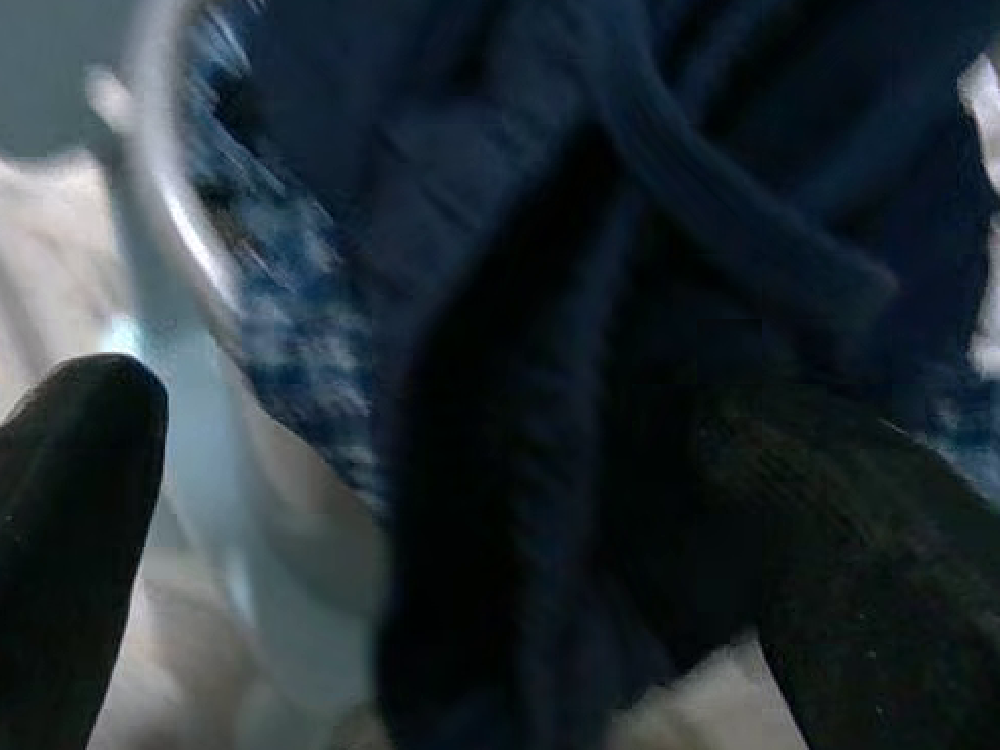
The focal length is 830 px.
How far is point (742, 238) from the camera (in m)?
0.108
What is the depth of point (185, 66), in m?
0.226
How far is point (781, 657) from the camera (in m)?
0.080
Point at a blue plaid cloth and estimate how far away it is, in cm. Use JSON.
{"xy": [305, 340], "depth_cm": 20.0}
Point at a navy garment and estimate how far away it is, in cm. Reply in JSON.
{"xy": [622, 122], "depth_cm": 10.6}
